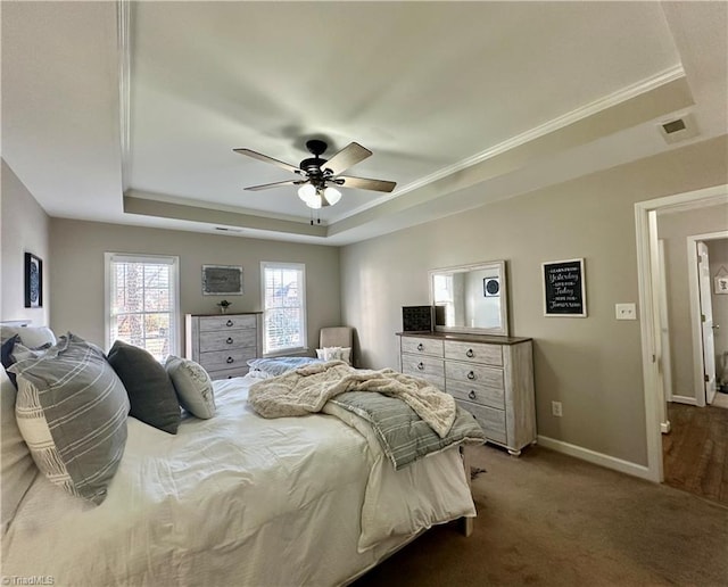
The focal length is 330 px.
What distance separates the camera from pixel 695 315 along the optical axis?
3.94 m

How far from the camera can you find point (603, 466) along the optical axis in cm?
269

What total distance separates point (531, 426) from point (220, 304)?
4019 mm

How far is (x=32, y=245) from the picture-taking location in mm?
2811

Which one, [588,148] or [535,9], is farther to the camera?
[588,148]

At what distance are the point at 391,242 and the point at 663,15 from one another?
3.53 meters

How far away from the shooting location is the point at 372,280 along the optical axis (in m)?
5.23

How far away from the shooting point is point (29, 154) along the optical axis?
2.15m

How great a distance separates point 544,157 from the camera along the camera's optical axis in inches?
98.6

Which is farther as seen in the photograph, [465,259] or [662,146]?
[465,259]

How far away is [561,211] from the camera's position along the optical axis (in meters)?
2.99

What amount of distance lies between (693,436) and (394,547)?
3.33m

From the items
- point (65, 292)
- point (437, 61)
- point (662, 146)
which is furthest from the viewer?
point (65, 292)

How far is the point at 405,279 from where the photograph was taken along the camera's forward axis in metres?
4.64

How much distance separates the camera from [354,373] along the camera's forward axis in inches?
87.3

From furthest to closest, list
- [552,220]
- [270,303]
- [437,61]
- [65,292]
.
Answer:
[270,303]
[65,292]
[552,220]
[437,61]

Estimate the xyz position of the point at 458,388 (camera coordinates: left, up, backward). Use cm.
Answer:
(-94, -94, -330)

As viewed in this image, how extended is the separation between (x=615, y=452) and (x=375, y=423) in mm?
2270

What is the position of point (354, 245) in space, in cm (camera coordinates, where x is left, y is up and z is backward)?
(16, 81, -561)

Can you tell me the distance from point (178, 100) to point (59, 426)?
1894 mm

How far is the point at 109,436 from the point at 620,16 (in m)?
2.74

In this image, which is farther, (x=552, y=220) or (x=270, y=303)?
(x=270, y=303)

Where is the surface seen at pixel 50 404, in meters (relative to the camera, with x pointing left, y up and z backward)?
(0.98, -0.35, -1.04)
